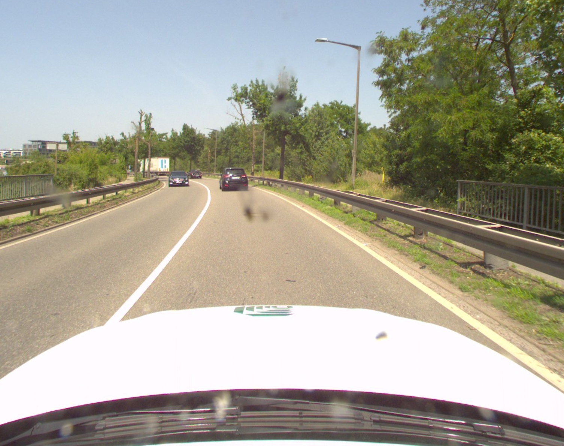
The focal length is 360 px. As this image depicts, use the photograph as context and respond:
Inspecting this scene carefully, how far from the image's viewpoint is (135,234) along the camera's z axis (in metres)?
8.48

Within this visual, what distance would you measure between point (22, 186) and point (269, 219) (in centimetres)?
1046

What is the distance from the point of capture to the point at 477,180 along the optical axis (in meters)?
11.8

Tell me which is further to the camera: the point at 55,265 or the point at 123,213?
the point at 123,213

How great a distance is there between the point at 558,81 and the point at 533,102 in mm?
4401

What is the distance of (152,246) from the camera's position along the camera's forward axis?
23.7ft

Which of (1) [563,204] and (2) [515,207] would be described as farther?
(2) [515,207]

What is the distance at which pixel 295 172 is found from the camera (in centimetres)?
3892

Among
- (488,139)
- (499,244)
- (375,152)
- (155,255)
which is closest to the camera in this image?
(499,244)

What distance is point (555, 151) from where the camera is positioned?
32.4 ft

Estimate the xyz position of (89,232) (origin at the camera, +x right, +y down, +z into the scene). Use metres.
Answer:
(-4.79, 0.24, 8.80)

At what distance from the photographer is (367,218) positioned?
31.4 ft

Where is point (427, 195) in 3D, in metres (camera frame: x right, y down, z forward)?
(5.47, -1.08, 14.19)

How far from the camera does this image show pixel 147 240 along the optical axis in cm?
782

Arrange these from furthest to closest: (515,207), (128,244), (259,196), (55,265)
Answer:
1. (259,196)
2. (515,207)
3. (128,244)
4. (55,265)

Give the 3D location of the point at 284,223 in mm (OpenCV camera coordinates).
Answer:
(11, -3, 9921)

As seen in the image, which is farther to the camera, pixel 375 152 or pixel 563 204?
pixel 375 152

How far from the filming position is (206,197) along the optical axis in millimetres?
18728

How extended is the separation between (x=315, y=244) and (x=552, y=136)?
292 inches

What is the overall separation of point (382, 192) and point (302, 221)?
26.9 ft

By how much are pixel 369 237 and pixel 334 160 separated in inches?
977

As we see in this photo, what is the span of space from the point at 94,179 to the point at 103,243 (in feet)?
64.3

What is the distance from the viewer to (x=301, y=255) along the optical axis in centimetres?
644
